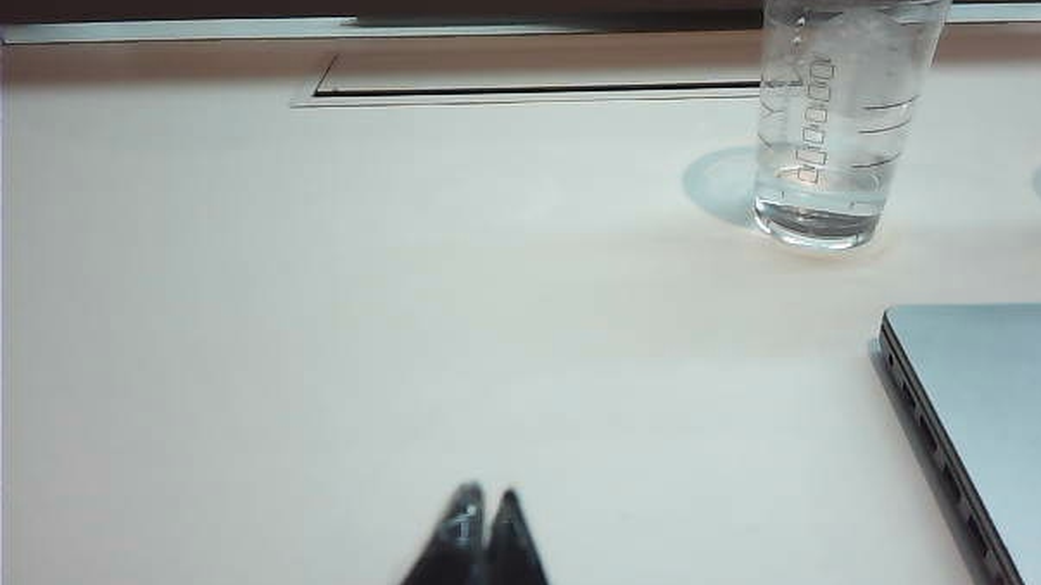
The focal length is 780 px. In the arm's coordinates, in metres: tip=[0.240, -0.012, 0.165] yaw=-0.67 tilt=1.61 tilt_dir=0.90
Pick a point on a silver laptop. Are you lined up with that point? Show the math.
Silver laptop: at (1019, 432)
Spot straight below the gripper: below the image
Error right in the image ≈ 0.163 m
Error up in the image ≈ 0.144 m
Image right, in the arm's axes = (cos(yaw), sin(yaw)) = (cos(-0.67), sin(-0.67)) = (0.784, -0.621)
Image up, in the arm's axes = (-sin(yaw), cos(yaw)) = (0.621, 0.784)
Move = error right · image right + error up · image up = 0.163 · (0.784, -0.621) + 0.144 · (0.621, 0.784) = (0.217, 0.012) m
Target = tip + move = (0.240, -0.012) + (0.217, 0.012) = (0.457, 0.000) m
Length of the move = √(0.217² + 0.012²) = 0.217 m
Lined up (within 0.02 m)? 0.217 ≥ 0.02, so no
